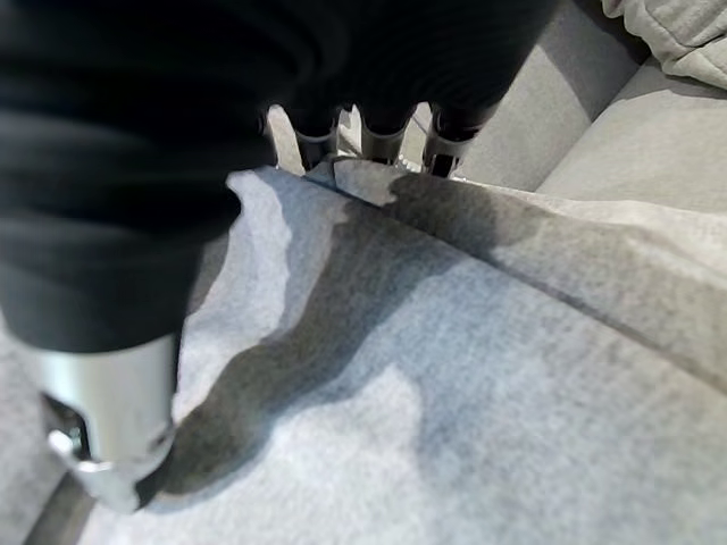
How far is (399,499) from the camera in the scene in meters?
0.078

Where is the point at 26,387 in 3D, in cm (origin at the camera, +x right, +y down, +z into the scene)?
(-8.5, 2.6, 9.6)

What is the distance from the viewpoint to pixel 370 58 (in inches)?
2.65

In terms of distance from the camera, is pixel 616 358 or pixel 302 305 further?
pixel 302 305

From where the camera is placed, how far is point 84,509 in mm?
92

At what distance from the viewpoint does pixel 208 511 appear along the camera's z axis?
0.088 m

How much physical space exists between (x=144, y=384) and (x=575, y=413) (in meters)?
0.082

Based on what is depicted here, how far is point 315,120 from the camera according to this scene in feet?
0.380

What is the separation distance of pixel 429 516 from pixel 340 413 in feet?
0.095

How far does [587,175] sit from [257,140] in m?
0.402

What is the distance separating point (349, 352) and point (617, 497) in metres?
0.061

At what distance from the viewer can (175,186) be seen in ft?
0.172

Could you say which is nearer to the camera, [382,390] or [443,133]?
[382,390]

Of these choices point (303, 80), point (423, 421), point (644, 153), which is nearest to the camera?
point (303, 80)

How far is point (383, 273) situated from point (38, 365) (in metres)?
0.072

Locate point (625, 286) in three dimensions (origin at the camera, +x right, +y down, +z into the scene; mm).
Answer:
(65, -1, 84)

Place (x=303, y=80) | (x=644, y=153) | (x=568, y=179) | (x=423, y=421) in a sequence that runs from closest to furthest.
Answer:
(x=303, y=80), (x=423, y=421), (x=644, y=153), (x=568, y=179)

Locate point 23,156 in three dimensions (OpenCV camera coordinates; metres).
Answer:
(-0.038, -0.016, 0.042)

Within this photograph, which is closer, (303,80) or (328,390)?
(303,80)

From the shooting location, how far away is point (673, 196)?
25.9 cm

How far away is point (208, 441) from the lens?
95 mm

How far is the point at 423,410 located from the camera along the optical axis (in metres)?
0.085
